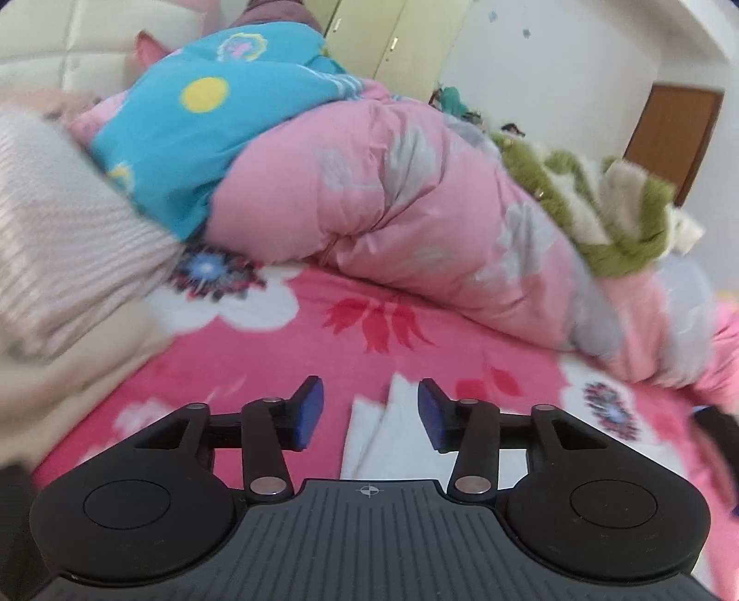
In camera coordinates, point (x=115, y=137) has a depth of 32 centimeters.
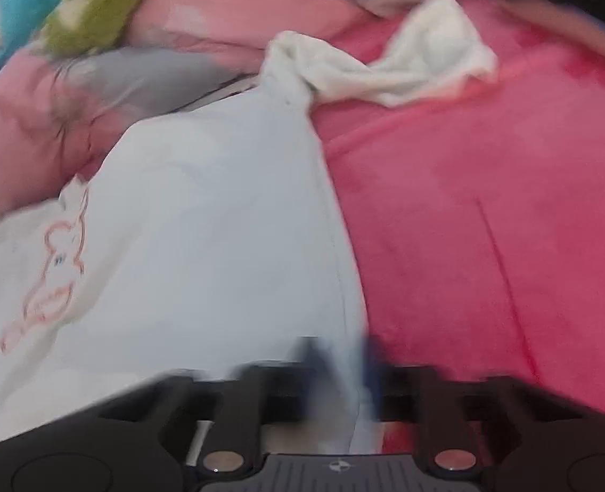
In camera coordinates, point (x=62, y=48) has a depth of 43 centimeters.
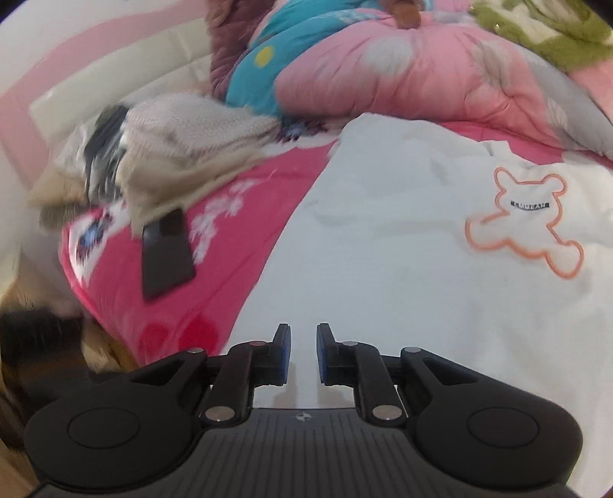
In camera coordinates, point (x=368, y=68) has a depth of 42 centimeters.
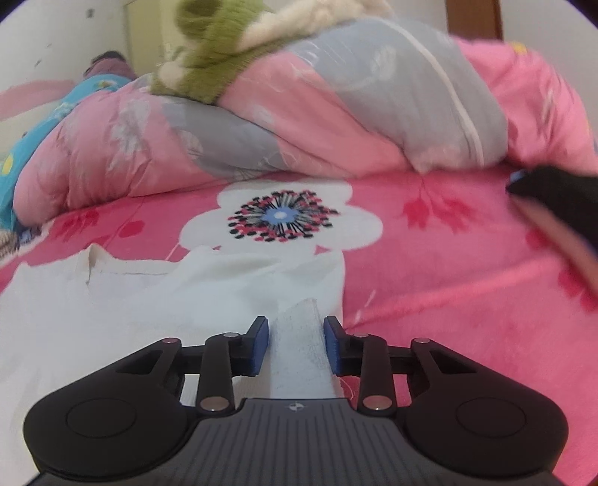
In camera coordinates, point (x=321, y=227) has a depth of 32 centimeters.
